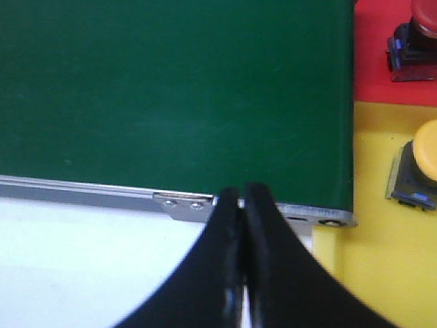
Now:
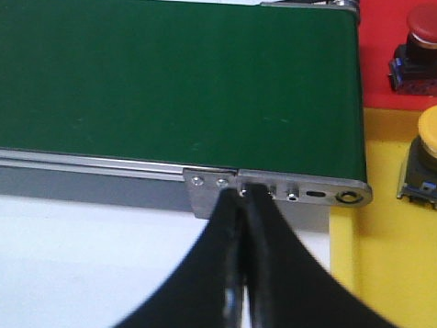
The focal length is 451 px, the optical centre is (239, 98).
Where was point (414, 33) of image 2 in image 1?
[418, 20]
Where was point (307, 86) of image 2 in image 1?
[292, 91]
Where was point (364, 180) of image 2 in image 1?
[350, 208]
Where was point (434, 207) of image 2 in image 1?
[425, 210]
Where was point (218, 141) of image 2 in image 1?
[192, 161]
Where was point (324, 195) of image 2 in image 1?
[306, 220]
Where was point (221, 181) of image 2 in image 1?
[195, 205]
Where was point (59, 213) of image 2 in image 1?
[31, 214]
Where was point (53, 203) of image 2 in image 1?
[25, 203]
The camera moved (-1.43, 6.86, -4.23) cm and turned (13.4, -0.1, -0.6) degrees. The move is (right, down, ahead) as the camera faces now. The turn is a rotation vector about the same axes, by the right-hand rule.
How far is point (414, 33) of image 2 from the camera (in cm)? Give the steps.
Same point in image 1: (418, 20)
Lens distortion: small
With the camera's turn undone = (418, 20) rotated by (-13.4, 0.1, 0.6) degrees = (417, 128)
Shift in y = 128 − 33 = 95 px
Pixels from centre = 128 − 98 = 30 px
Depth = (focal length × move down − pixels from centre × move ahead) ÷ shift = (451 × 6.86 − 30 × (-4.23)) ÷ 95 = (3093.86 − (-126.9)) ÷ 95 = 3220.76 ÷ 95 = 33.9 cm
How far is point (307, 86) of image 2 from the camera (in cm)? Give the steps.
Same point in image 1: (292, 91)
Lens distortion: small
With the camera's turn undone = (292, 91) rotated by (-13.4, 0.1, 0.6) degrees = (294, 199)
Shift in y = 199 − 86 = 113 px
Pixels from centre = 199 − 98 = 101 px
Depth = (focal length × move down − pixels from centre × move ahead) ÷ shift = (451 × 6.86 − 101 × (-4.23)) ÷ 113 = (3093.86 − (-427.23)) ÷ 113 = 3521.09 ÷ 113 = 31.2 cm
